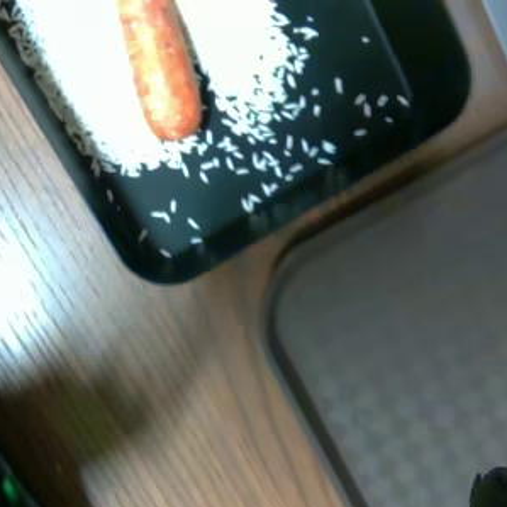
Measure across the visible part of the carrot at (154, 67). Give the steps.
True span ≈ 2.7 cm
Edge pixels: (133, 73), (190, 59)
Apparent span = √((190 − 133)² + (73 − 59)²) = 59 px
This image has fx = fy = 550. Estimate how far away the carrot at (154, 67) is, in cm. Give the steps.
Distance = focal length × true span ÷ apparent span = 550 × 2.7 ÷ 59 = 25.2 cm
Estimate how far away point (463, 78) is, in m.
0.257
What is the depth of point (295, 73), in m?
0.278
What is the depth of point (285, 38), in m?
0.274
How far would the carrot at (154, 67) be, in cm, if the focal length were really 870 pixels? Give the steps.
Distance = focal length × true span ÷ apparent span = 870 × 2.7 ÷ 59 = 39.8 cm
